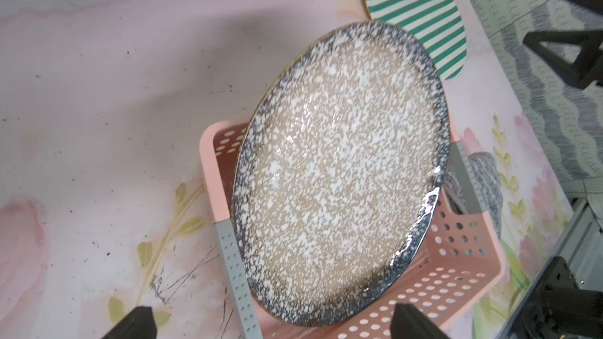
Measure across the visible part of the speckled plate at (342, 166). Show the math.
Real size: about 25.8 cm
Edge pixels: (296, 324), (381, 22)
Size in pixels = sqrt((381 - 296)^2 + (324 - 22)^2) = 314 px
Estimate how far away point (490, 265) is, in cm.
30.1
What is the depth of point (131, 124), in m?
0.254
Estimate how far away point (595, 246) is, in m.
0.548
